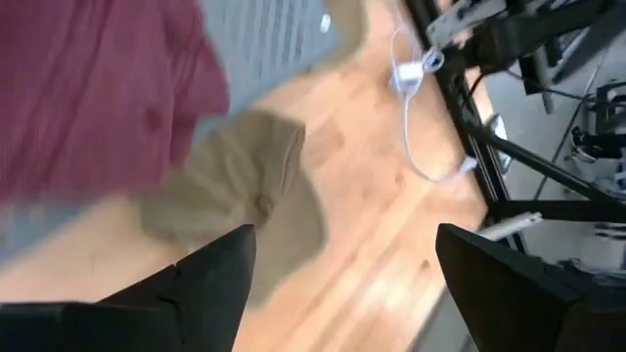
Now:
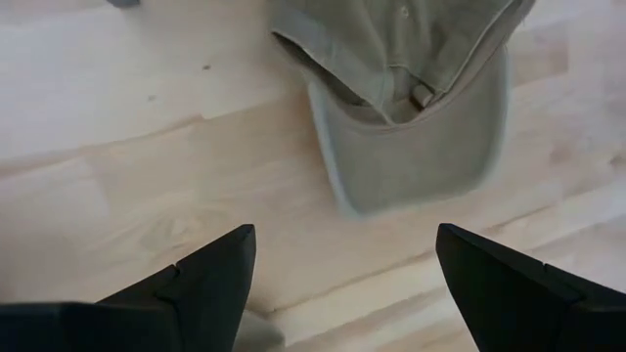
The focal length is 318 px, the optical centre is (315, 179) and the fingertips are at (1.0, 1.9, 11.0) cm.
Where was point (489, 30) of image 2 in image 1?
[288, 156]
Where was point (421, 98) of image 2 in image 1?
[264, 207]
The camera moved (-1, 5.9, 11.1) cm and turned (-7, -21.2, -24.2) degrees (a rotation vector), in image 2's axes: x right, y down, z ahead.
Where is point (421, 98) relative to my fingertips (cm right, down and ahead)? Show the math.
In image 1: (264, 207)
Lens distortion: small
Corrected for the turn = (264, 207) rotated by (7, 21.2, 24.2) degrees = (381, 170)
Disparity in y = 170 - 98 = 72 px
Pixels from centre = 170 - 179 = -9 px
Depth = (focal length · move down - pixels from centre · move ahead) / disparity = (318 · 5.9 - (-9) · 11.1) / 72 = (1876.2 - (-99.9)) / 72 = 1976.1 / 72 = 27.4 cm
Right of the camera = (x - centre x) · depth / focal length = (421 - 315) · 27.4 / 318 = 9.1 cm
Down from the camera = (y - centre y) · depth / focal length = (98 - 179) · 27.4 / 318 = -7.0 cm
From the fingertips = (right, down, depth) - fingertips = (9.1, -7.0, 27.4) - (1.0, 1.9, 11.0) = (8.1, -8.9, 16.4) cm
Between the fingers? no
